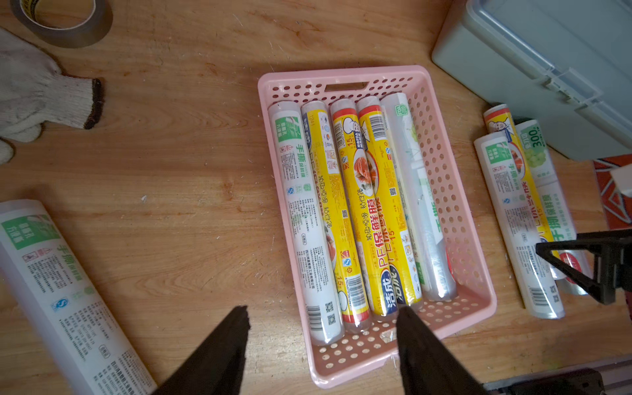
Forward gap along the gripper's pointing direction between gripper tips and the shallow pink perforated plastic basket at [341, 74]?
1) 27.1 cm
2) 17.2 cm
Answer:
1
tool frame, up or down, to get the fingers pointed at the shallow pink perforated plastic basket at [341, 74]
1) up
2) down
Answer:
1
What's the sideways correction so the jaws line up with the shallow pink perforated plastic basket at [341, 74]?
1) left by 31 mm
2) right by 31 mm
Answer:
2
